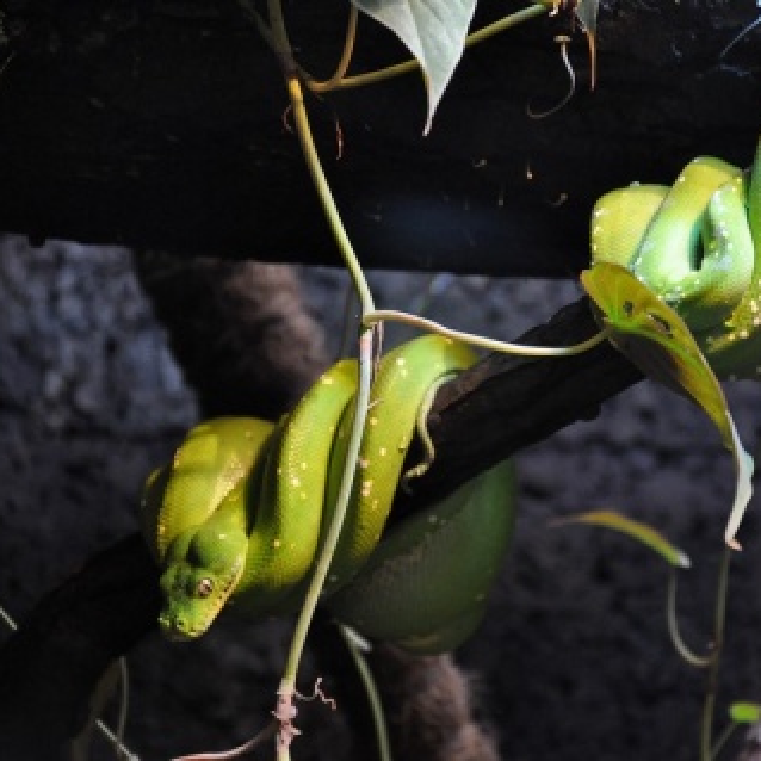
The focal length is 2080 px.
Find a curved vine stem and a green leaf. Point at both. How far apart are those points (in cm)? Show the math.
Curved vine stem: at (483, 339), depth ≈ 86.2 cm
Green leaf: at (669, 361), depth ≈ 83.3 cm
Offset in the image plane ≈ 7.5 cm
Depth offset = 86.2 − 83.3 = 2.9 cm
Total distance = √(offset in the image plane² + depth offset²) = √(7.5² + 2.9²) = 8.0 cm
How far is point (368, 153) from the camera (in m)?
1.028
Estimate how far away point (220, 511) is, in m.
1.000
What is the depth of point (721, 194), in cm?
91.1
